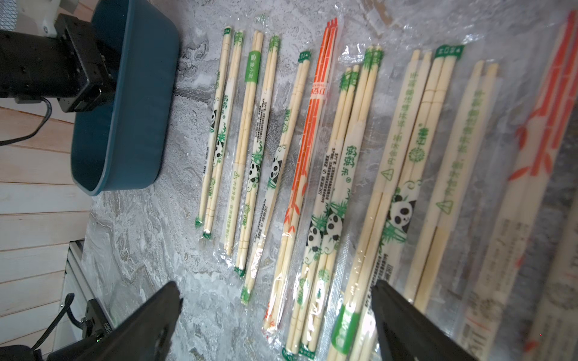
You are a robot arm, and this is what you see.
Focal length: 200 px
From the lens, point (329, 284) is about 14.0 centimeters away.
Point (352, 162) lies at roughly 13.5 centimeters from the camera.
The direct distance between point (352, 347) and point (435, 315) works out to 5.4 centimeters.
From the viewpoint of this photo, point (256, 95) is 19.5 centimeters away.
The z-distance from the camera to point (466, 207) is 10.6 centimeters.
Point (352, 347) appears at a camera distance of 13.1 centimeters.
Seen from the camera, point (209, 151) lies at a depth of 21.6 centimeters.
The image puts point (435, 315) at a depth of 11.0 centimeters.
